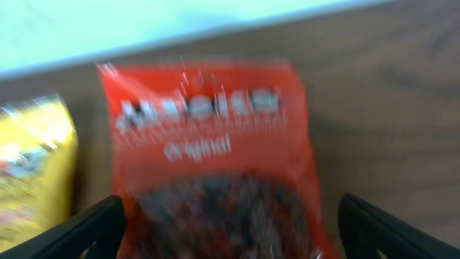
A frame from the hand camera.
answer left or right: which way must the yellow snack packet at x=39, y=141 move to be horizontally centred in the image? right
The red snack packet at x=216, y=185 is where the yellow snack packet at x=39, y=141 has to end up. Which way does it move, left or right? right
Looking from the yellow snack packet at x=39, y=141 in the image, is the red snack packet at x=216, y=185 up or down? down
